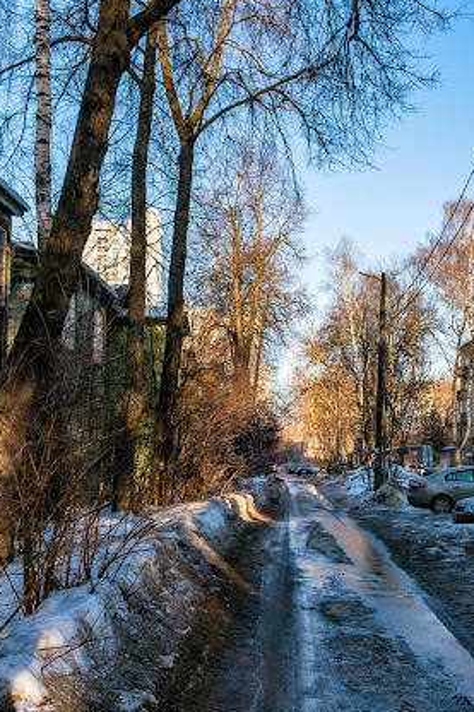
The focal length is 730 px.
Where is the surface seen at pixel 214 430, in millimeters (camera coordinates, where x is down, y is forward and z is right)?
(1760, 17122, -520)

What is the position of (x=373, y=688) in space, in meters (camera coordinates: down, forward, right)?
(2.44, 5.18, 1.01)

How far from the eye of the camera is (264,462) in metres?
33.6

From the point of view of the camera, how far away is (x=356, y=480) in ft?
145

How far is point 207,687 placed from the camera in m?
5.16

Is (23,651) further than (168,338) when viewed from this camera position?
No

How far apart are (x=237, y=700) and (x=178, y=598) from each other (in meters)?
2.05

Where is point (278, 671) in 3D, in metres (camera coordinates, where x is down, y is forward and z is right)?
(2.52, 5.65, 0.33)

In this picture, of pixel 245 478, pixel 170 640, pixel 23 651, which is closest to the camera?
pixel 23 651

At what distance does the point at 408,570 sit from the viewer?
11.3 m

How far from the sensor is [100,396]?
949cm

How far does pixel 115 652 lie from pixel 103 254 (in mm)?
16966

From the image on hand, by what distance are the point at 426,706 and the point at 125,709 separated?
2.09 metres

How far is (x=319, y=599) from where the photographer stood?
860cm

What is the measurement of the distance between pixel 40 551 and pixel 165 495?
981cm

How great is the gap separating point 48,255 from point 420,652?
492 cm

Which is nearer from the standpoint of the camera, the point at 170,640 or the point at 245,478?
the point at 170,640

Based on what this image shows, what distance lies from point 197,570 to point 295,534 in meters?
8.15

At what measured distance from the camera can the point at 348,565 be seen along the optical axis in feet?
37.9

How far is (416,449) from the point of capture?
5901 centimetres

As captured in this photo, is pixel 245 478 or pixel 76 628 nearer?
pixel 76 628

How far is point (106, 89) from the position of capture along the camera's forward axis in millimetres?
7294

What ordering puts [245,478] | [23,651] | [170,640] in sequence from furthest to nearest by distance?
1. [245,478]
2. [170,640]
3. [23,651]
